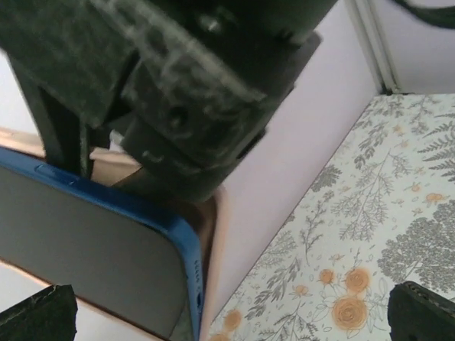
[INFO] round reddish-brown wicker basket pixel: round reddish-brown wicker basket not visible
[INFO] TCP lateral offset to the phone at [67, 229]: left: 5.7 cm
